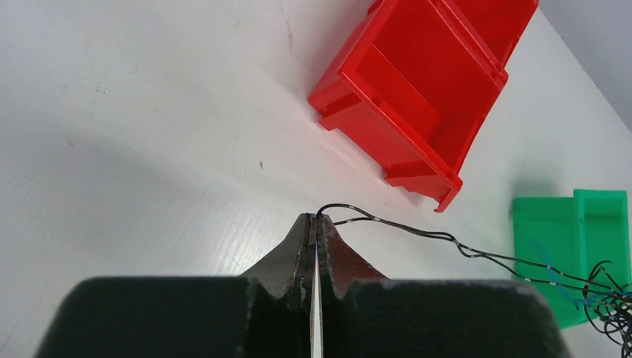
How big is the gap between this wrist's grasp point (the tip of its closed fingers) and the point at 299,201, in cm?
13.7

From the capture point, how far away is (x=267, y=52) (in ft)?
0.913

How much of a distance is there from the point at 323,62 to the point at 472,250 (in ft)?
0.910

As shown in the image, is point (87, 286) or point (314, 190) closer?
point (87, 286)

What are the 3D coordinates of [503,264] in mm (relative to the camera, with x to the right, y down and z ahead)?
(236, 102, 414)

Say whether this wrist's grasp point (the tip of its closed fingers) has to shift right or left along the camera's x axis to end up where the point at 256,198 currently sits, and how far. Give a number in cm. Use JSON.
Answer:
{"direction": "left", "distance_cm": 5.2}

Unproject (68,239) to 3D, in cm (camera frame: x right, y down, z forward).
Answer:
(-16.5, 3.5, 20.8)

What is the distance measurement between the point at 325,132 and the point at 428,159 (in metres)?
0.097

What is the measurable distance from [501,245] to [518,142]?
0.478 feet

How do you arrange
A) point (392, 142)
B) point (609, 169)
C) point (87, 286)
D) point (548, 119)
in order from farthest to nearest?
point (609, 169)
point (548, 119)
point (392, 142)
point (87, 286)

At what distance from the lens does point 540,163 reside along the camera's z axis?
0.467 m

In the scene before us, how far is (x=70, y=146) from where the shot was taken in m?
0.211

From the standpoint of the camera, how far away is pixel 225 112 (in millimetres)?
259

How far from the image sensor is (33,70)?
0.204 metres

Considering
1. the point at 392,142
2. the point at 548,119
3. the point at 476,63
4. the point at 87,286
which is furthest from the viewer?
the point at 548,119

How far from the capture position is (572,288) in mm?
358

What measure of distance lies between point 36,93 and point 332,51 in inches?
9.10

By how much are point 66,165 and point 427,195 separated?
0.296 metres

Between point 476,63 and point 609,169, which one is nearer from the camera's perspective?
point 476,63

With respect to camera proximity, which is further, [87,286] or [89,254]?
[89,254]

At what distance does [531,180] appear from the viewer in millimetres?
454

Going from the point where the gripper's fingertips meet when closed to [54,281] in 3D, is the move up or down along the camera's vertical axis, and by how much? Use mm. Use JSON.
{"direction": "down", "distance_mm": 43}

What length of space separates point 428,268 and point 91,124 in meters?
0.334

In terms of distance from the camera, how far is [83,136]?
0.704 feet

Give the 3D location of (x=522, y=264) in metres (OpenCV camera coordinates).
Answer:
(0.262, 0.103, 0.417)

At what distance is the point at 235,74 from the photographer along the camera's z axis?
0.264 m

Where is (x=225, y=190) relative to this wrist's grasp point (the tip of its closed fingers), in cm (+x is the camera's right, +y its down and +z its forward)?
(-7.4, -1.4, 10.7)
